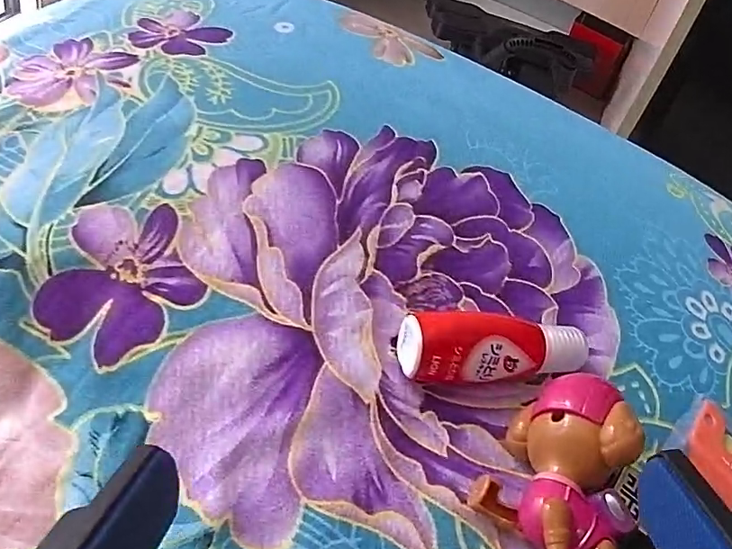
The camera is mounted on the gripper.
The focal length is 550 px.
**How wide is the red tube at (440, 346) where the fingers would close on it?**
about 2.5 centimetres

